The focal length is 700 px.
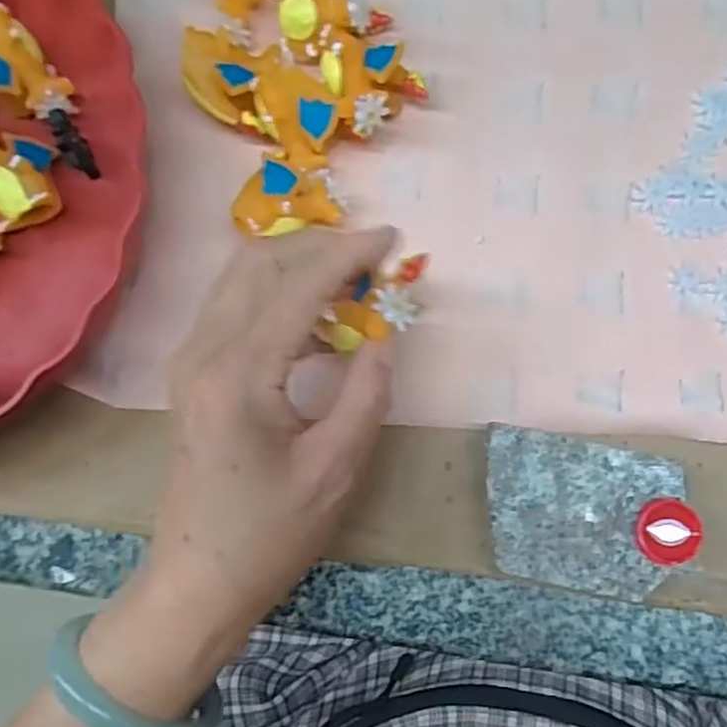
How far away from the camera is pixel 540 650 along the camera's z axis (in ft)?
0.924

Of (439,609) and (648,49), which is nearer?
(439,609)

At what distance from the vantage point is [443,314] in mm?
313

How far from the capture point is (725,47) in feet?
1.048

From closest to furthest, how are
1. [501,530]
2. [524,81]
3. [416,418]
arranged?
[501,530], [416,418], [524,81]

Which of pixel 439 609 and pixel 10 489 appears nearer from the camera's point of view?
pixel 439 609

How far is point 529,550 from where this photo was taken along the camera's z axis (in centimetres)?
26.9

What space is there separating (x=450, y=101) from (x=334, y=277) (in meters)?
0.140

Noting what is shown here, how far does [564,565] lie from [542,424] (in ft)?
0.201

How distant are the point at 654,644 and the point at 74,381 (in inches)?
10.98

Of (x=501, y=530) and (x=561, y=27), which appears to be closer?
(x=501, y=530)

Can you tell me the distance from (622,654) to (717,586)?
0.163ft

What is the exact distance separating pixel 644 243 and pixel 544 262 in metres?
0.044

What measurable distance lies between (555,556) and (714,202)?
17.0 centimetres

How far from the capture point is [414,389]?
305 millimetres

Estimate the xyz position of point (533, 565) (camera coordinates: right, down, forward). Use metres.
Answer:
(0.069, 0.082, 0.267)

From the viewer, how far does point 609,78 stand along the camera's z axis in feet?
1.070

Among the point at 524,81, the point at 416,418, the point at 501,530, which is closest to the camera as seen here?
the point at 501,530

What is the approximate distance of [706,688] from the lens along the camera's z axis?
26.6 cm

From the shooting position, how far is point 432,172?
0.327 metres

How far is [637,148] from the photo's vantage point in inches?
12.38

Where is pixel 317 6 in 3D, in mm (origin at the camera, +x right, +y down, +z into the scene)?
(-17, -148, 324)

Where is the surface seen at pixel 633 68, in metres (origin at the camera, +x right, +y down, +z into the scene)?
(0.124, -0.132, 0.325)
